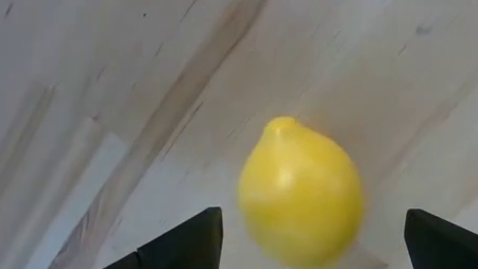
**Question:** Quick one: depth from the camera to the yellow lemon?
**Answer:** 103 millimeters

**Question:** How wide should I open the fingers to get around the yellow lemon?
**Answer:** 43 millimeters

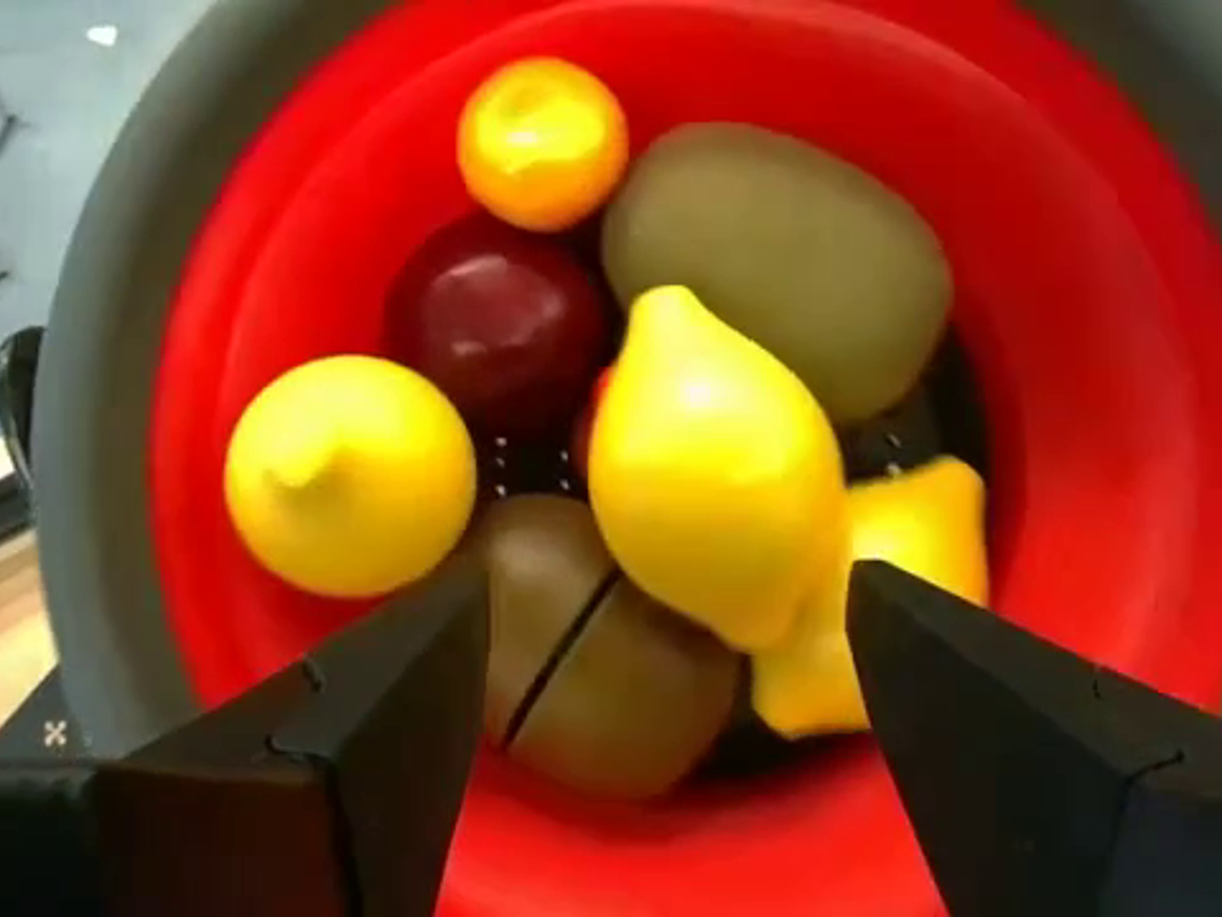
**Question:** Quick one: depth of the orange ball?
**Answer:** 147 millimeters

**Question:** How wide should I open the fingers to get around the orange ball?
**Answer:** 31 millimeters

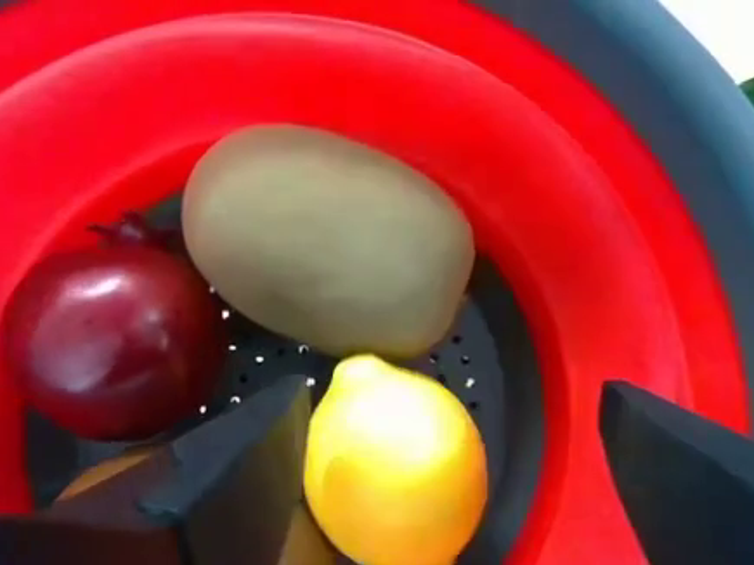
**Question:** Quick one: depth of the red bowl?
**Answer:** 129 millimeters

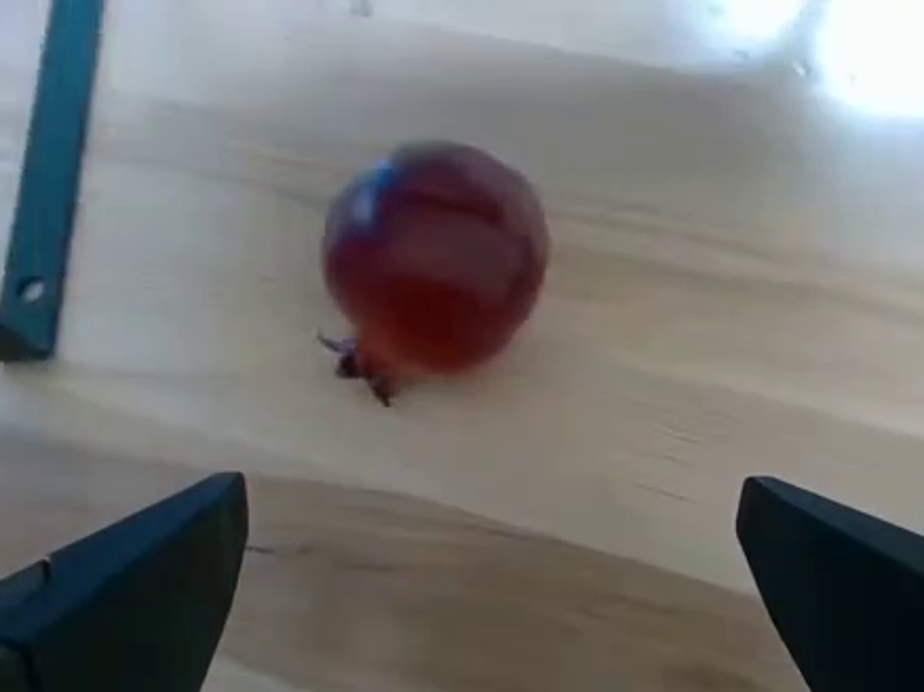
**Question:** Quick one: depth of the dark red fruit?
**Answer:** 131 millimeters

